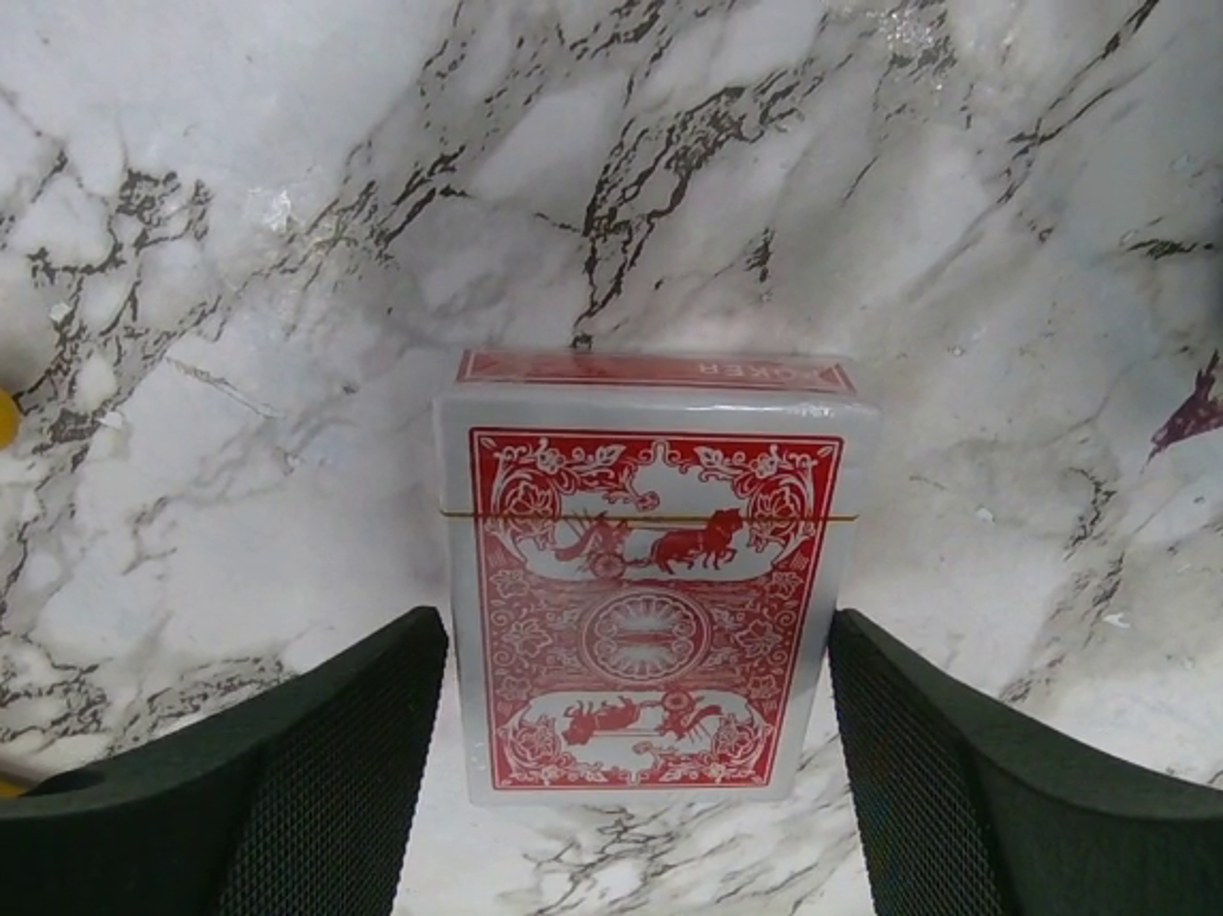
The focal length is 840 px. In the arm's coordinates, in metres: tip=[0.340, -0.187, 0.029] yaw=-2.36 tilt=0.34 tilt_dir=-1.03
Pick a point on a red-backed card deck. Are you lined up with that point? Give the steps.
Red-backed card deck: pixel (647, 577)
Spot straight below the gripper: (634, 628)
Error right in the image: about 0.002 m
Error up in the image: about 0.015 m
Image right, in the arm's axes = (cos(yaw), sin(yaw)) = (cos(-2.36), sin(-2.36)) = (-0.710, -0.704)
Image up, in the arm's axes = (-sin(yaw), cos(yaw)) = (0.704, -0.710)
Move = error right * image right + error up * image up = 0.002 * (-0.710, -0.704) + 0.015 * (0.704, -0.710) = (0.009, -0.012) m
Goal = tip + move = (0.340, -0.187) + (0.009, -0.012) = (0.349, -0.199) m
Length of the move = sqrt(0.009^2 + (-0.012)^2) = 0.015 m
Lined up (within 0.02 m)? 0.015 < 0.02, so yes
